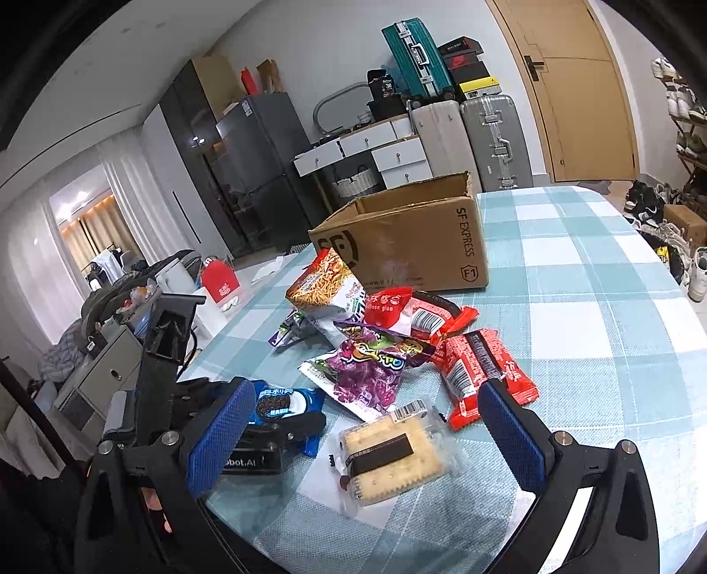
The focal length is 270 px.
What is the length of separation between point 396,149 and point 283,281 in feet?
5.567

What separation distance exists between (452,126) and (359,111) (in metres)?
1.032

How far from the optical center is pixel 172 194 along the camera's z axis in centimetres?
296.8

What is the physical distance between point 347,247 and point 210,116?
3.150 meters

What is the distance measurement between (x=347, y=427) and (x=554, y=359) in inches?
8.22

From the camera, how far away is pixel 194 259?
1.919 metres

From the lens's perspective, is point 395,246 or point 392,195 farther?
point 392,195

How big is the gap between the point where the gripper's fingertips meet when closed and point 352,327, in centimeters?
13.8

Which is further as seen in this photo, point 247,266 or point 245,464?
point 247,266

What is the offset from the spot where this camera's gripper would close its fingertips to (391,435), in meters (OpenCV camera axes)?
(0.019, 0.067, 0.070)

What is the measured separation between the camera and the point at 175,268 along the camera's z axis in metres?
1.027

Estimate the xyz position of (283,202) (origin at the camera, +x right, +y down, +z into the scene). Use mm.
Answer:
(-823, -1037, 2489)

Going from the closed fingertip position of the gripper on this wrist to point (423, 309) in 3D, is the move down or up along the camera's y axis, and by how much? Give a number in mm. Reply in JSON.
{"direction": "up", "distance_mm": 32}

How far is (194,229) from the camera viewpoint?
129.13 inches

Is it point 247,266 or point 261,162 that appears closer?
point 261,162

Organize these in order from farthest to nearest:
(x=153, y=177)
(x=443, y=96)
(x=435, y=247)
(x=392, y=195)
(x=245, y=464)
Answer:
(x=153, y=177), (x=443, y=96), (x=392, y=195), (x=435, y=247), (x=245, y=464)

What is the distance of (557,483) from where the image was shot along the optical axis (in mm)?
46

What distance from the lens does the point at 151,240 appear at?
9.705 feet

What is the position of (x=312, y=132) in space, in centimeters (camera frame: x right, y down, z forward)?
(-57.4, -183.8, 241.3)

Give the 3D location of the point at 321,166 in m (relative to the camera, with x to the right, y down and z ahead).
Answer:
(-0.392, -1.218, 2.128)

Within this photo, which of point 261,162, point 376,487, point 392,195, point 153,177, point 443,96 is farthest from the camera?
point 153,177

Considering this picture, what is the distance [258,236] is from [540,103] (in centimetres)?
335.5

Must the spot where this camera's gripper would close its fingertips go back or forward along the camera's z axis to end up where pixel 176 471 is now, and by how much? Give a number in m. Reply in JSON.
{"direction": "back", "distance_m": 0.079}

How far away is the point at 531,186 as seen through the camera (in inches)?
62.63

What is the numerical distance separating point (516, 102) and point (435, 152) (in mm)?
1027

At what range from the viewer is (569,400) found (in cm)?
17.0

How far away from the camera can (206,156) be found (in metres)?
2.484
